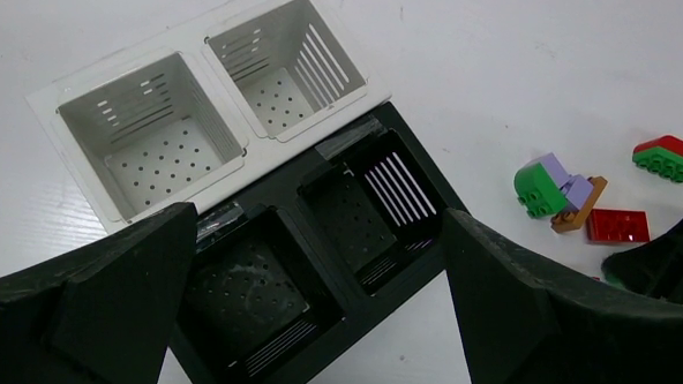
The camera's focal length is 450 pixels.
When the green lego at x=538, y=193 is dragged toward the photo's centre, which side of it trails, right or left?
Right
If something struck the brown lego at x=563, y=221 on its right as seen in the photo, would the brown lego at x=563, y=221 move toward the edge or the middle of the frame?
The middle
